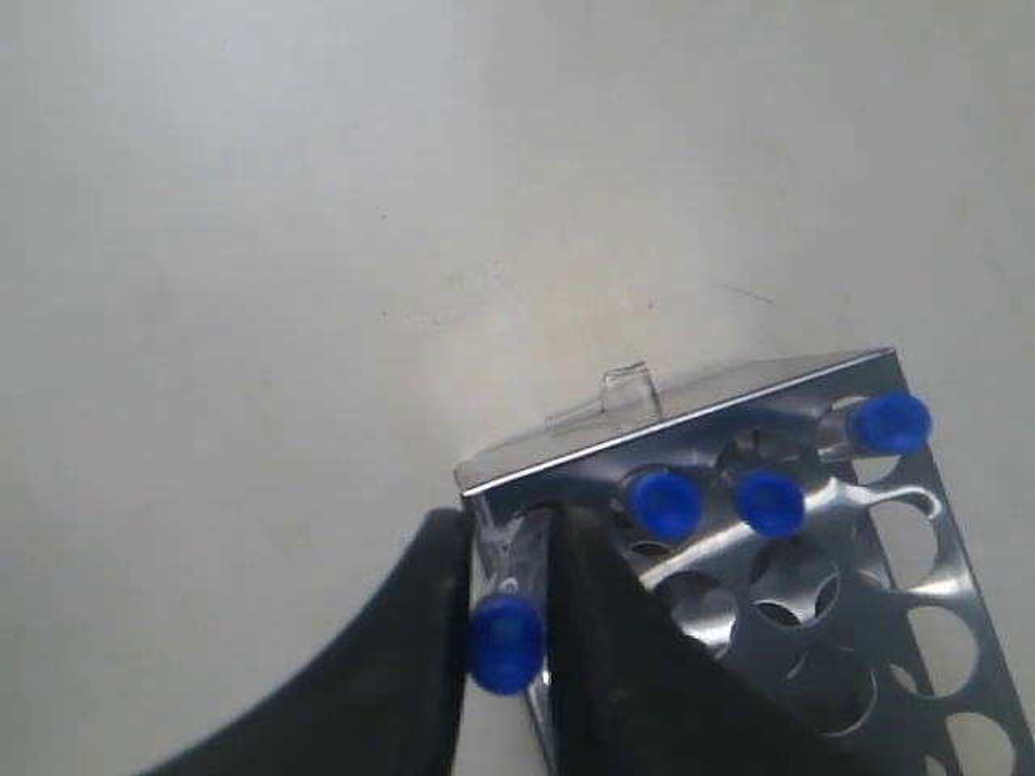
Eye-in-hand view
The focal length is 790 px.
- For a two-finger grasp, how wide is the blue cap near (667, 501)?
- 0.5 inches.
